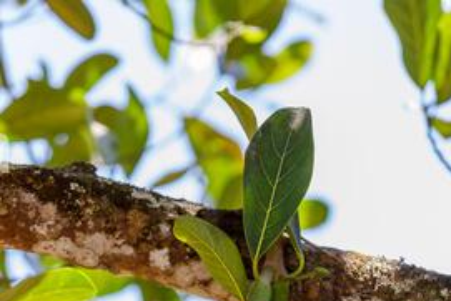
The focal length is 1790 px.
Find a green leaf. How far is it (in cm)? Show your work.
Pixel: (277, 177)
Edges: (255, 275), (293, 108)
Size in pixels = sqrt((293 - 255)^2 + (275 - 108)^2) = 171 px
Actual size: about 14.1 cm
Distance from the camera = focal length * actual size / size in pixels = 1790 * 14.1 / 171 = 147.6 cm
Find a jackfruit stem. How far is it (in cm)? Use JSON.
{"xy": [260, 293], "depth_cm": 147.8}
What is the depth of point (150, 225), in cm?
154.8
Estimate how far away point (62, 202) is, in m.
1.546
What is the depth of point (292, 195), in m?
1.475
